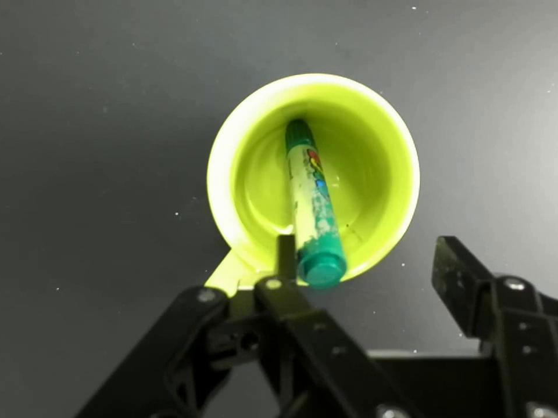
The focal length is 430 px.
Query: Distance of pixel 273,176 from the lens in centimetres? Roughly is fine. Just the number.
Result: 26
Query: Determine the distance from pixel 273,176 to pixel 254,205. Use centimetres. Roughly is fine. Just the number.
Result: 2
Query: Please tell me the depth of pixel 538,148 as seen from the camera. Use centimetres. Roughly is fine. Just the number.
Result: 26
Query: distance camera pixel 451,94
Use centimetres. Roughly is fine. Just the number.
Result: 26
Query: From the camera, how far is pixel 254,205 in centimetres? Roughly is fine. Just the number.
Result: 26
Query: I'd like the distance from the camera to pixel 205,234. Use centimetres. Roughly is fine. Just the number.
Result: 27
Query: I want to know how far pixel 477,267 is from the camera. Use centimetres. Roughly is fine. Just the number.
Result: 13
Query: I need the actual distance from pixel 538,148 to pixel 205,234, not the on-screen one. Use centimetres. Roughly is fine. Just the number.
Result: 22
